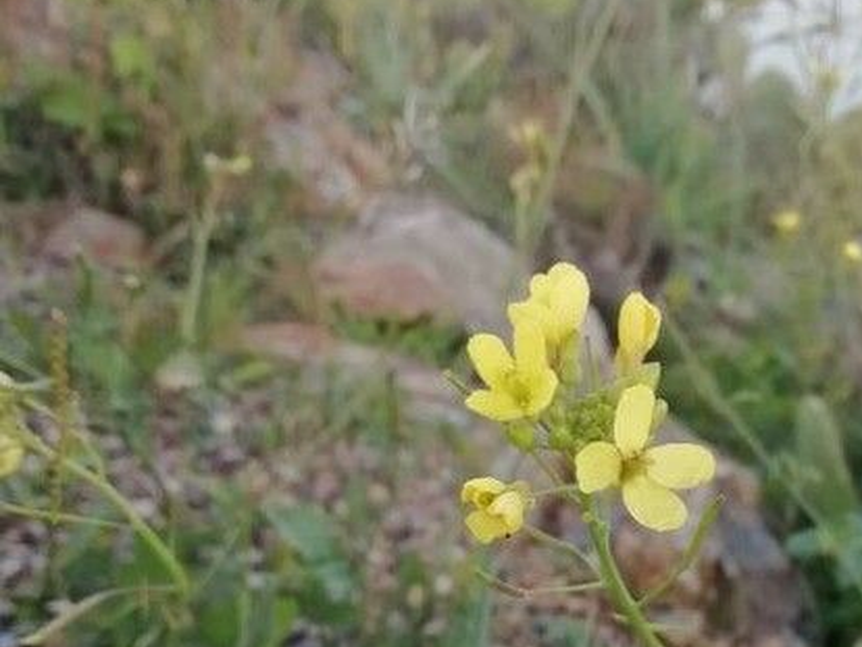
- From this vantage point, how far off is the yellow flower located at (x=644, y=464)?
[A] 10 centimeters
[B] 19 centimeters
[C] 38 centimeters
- C
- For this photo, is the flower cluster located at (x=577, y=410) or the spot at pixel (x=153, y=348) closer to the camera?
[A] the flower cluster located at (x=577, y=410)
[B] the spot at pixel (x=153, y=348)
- A
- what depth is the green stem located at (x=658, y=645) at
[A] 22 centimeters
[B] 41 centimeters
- B
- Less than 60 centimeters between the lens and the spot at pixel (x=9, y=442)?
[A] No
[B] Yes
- B
